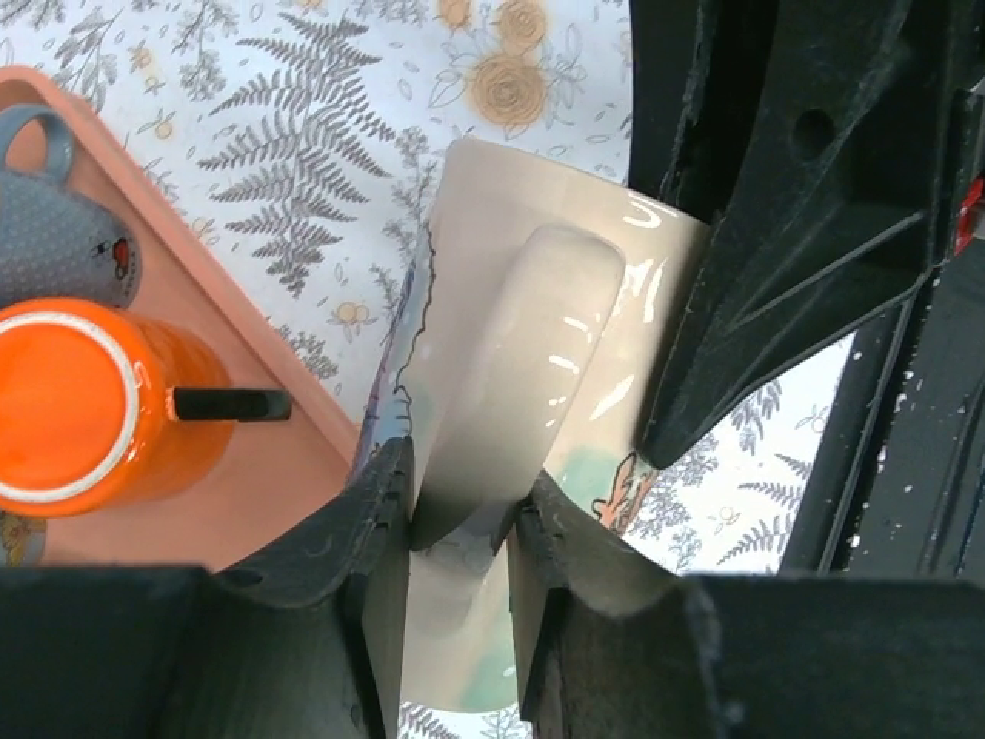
Holding the gripper still, which way must the orange mug located at 93,407 be shifted, right or left as the camera sees it, to end up at the gripper?
(A) right (B) left
(A)

To keep clear of the base-up blue-patterned mug located at 6,239, should the operator jog the gripper to the right or left, as seen in the camera image?
(A) right (B) left
(A)

From the camera's view, is the claim 'the base-up blue-patterned mug located at 6,239 is not left of the cream mug located at 554,260' mistaken?
(A) no (B) yes
(B)

If a photographer sorted just the orange mug located at 93,407 and the cream mug located at 554,260 into near and far layers, would the orange mug located at 93,407 go in the foreground or the background?
(A) the foreground (B) the background
(B)

Which direction, left or right, would a camera pan that heads away from the tray located at 277,476?
(A) right (B) left
(A)

Reading this image like a line of English text, which would you reach first, the orange mug located at 93,407 or the cream mug located at 554,260?
(A) the orange mug (B) the cream mug
(A)

